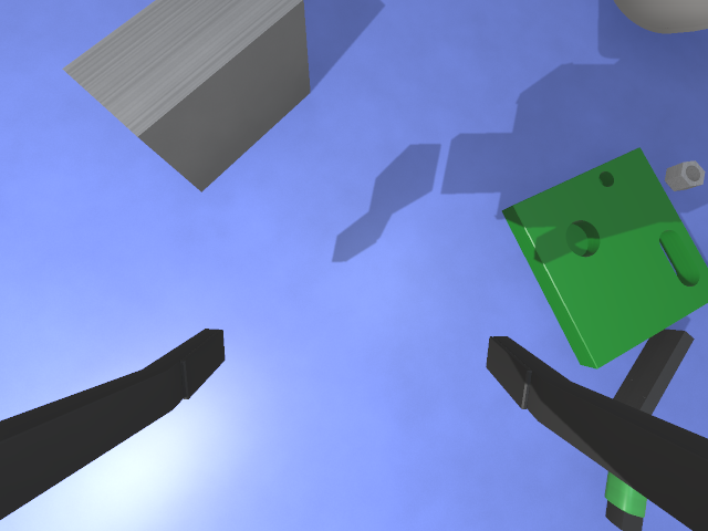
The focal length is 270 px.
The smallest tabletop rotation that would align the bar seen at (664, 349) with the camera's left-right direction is 49°.
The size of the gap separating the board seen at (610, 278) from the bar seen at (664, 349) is 0.4 centimeters.
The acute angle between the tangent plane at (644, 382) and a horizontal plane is 90°.
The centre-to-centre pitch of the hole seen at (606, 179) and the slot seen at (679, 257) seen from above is 7.5 centimeters.
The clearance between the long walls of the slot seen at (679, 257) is 1.8 centimeters.
